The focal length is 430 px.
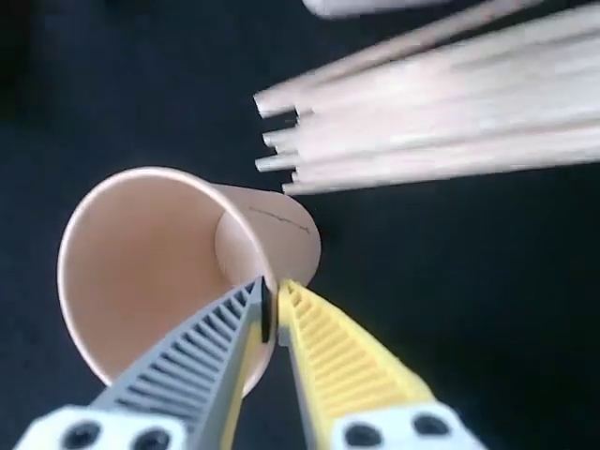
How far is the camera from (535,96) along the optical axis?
8.76 inches

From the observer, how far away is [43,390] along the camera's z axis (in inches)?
10.72

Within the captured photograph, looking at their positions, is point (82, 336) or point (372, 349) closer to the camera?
point (372, 349)

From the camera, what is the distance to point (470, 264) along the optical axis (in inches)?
9.39

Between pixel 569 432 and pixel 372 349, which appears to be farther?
pixel 569 432

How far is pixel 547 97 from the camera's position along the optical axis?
0.729ft

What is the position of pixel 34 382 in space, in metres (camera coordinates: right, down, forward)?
(-0.163, 0.104, 0.272)

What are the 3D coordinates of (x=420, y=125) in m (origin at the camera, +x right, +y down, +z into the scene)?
(0.070, -0.051, 0.230)

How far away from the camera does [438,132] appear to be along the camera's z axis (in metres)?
0.23

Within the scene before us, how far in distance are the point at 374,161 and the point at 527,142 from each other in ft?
0.26

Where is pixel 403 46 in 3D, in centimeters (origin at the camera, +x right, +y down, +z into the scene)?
(6.1, -9.3, 22.9)

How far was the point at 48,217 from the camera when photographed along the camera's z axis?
259 millimetres

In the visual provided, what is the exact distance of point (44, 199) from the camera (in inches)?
10.15

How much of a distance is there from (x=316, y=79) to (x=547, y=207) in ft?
0.47

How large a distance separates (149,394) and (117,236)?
0.10m

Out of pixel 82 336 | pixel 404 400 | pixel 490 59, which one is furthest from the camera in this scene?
pixel 490 59

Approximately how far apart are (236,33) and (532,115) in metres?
0.17

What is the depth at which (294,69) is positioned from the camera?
0.24 m

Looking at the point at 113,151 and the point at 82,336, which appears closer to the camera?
the point at 82,336

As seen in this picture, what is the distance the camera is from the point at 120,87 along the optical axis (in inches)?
9.73

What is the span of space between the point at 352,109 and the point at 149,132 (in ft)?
0.38

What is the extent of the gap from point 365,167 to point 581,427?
0.20 metres

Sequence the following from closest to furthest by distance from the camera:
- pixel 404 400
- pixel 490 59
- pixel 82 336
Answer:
1. pixel 404 400
2. pixel 82 336
3. pixel 490 59
